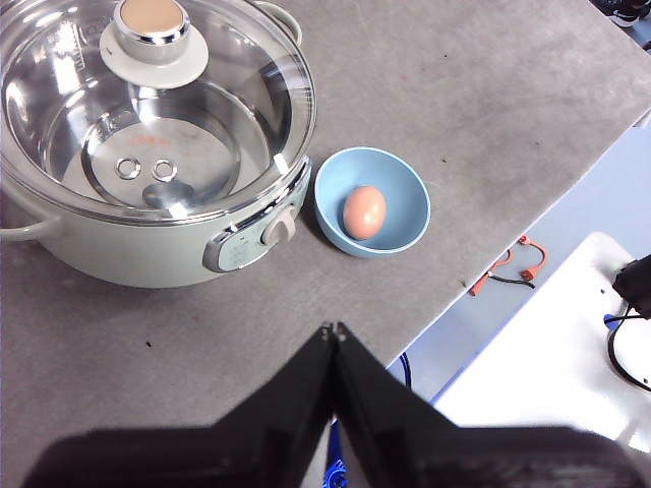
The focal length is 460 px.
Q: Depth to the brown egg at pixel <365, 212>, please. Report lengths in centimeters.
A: 45.7
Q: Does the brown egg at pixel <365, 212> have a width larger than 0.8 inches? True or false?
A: true
